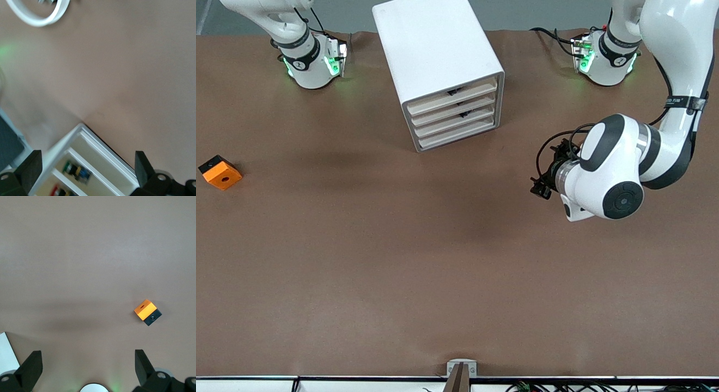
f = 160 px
### Quick one: how much further out is the spot at pixel <44, 123> than the spot at pixel <107, 103>? (in inches)
7.7

### Quick one: depth of the spot at pixel <165, 181>? (in inches)
3.9

### Is the spot at pixel <39, 71> nearer the camera than the spot at pixel <143, 14> is? Write 1 for yes and 0 for no.
0

### Can you tell me which is farther away, the spot at pixel <181, 36> or the spot at pixel <119, 106>?
spot at pixel <119, 106>

### what's the real distance the spot at pixel <165, 181> to the spot at pixel <181, 36>
(in inches)
8.9

